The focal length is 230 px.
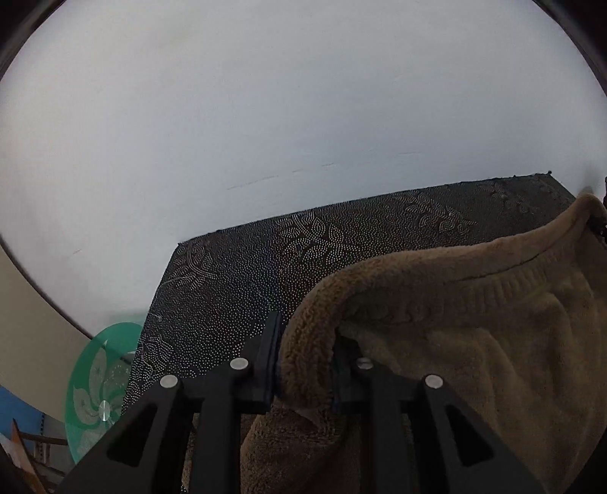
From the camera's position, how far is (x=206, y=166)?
0.868ft

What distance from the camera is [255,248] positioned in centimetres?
28.3

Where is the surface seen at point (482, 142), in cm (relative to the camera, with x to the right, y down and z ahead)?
(28.1, -17.9, 24.0)

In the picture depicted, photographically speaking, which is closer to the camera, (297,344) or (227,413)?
(227,413)

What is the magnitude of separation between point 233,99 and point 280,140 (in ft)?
0.25

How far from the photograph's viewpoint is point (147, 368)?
188 millimetres

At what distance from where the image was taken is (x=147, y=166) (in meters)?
0.25

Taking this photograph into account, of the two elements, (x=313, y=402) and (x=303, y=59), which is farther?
(x=303, y=59)

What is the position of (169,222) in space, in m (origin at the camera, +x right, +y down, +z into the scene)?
(-0.199, -0.056, 0.315)

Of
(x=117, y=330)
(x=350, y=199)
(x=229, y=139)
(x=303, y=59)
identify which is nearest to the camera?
(x=303, y=59)

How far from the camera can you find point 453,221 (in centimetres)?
24.2

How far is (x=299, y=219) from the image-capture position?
30.5cm

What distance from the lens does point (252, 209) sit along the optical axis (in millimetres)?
312

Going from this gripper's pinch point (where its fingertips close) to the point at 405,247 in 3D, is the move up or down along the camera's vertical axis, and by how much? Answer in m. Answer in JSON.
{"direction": "up", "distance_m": 0.048}

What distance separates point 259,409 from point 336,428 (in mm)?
60

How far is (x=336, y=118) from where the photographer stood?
23.4cm

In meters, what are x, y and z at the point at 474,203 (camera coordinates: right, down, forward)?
(0.249, -0.080, 0.256)

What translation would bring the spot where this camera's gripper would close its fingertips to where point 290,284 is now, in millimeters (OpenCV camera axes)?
(-9, -11, 102)

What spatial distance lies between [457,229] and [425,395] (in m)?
0.24

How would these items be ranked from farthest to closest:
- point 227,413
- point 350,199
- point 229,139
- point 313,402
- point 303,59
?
point 350,199
point 229,139
point 303,59
point 313,402
point 227,413

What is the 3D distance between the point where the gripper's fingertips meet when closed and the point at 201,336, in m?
0.13

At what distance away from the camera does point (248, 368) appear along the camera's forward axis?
0.07 meters

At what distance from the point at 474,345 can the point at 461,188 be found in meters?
0.27

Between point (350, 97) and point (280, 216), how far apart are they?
18.2 centimetres

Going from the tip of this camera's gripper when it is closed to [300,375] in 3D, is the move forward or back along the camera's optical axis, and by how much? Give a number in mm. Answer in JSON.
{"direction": "back", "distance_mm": 55}

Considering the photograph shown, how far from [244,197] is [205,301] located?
0.14 m
